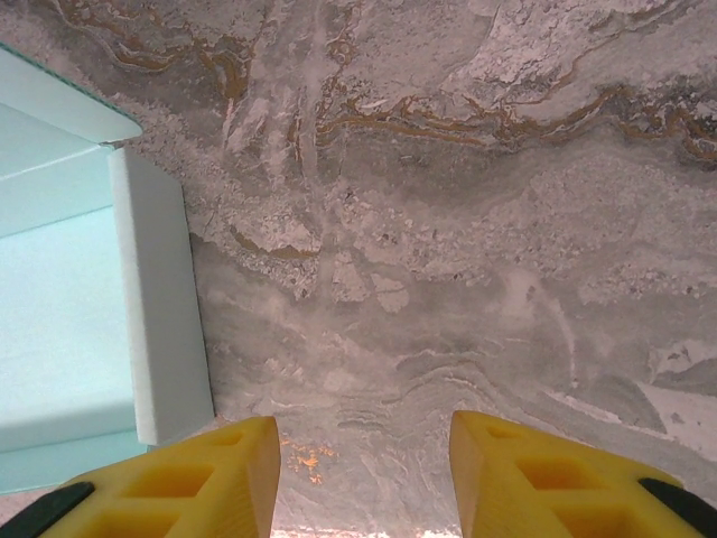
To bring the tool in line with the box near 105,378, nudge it left.
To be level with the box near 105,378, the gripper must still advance 80 mm.
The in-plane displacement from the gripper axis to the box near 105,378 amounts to 110 mm to the left and 50 mm down.
